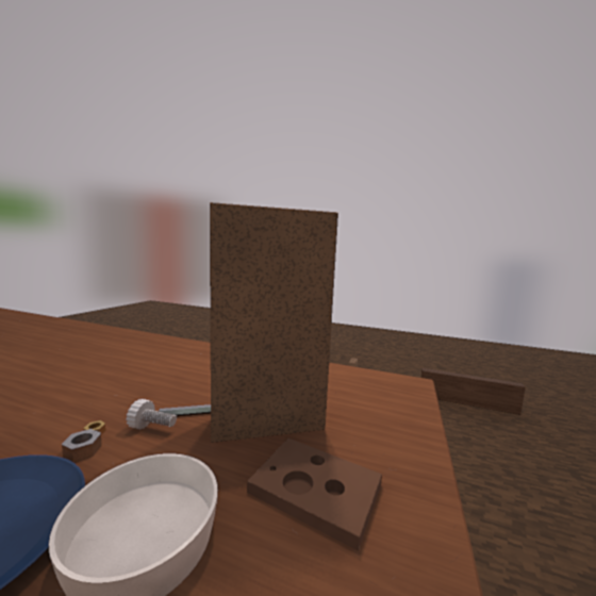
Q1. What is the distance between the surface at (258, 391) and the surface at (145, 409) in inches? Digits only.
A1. 4.9

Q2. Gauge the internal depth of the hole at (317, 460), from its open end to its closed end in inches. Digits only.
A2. 0.3

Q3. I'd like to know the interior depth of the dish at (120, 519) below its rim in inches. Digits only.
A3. 0.8

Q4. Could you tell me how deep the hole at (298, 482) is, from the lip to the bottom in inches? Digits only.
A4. 0.3

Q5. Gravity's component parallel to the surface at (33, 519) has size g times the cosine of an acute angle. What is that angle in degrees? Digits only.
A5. 90

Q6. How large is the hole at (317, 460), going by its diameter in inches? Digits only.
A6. 0.5

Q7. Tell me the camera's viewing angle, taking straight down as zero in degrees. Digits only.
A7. 81

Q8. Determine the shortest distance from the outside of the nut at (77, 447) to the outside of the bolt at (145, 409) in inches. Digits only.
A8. 1.0

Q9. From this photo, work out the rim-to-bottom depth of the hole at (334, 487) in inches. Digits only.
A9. 0.4

